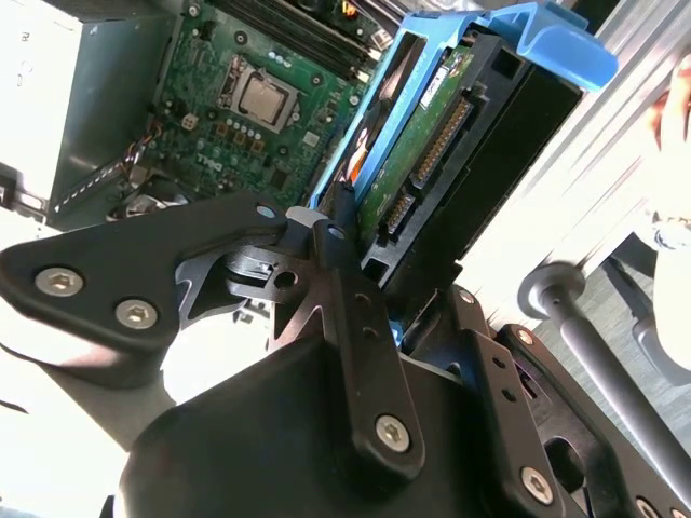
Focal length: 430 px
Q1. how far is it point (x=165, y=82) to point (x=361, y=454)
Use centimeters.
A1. 41.9 cm.

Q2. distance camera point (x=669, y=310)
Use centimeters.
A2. 56.2 cm.

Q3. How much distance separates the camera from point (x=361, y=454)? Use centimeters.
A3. 6.1 cm.

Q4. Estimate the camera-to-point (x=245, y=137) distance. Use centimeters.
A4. 41.3 cm.

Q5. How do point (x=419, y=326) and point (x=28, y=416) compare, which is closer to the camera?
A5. Point (x=28, y=416).

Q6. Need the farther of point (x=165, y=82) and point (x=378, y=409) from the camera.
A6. Point (x=165, y=82).

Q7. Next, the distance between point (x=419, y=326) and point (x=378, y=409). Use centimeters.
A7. 6.2 cm.

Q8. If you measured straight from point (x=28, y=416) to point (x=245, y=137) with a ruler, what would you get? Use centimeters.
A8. 37.6 cm.

